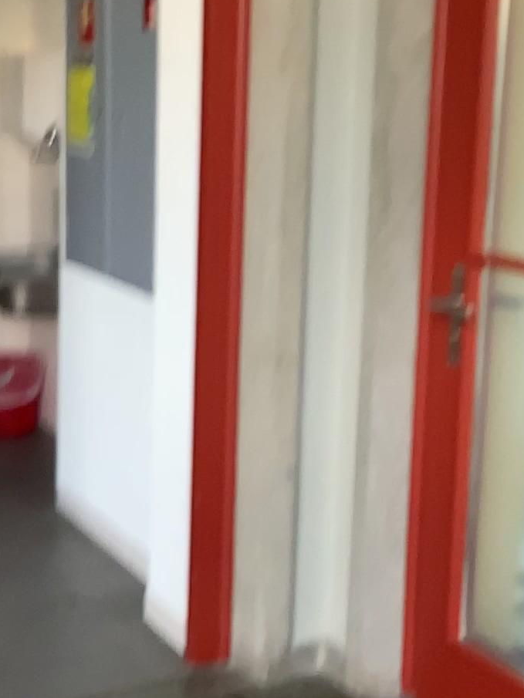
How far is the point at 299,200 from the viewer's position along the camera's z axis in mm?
2927

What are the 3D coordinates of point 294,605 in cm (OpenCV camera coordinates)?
(8, 64, 314)

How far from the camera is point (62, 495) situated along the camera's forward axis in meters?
4.16

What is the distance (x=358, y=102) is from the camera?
2.90 m

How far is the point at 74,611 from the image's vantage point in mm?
3391

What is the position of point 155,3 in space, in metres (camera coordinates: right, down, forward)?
(-0.28, -0.91, 3.25)

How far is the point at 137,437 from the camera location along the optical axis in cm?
356

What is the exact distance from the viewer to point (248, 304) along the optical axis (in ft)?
9.59

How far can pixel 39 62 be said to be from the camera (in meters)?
4.92

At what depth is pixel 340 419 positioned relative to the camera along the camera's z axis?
3.06 m

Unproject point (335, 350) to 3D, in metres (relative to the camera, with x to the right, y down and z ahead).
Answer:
(0.18, 0.00, 3.03)

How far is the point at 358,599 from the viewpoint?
3.09 m
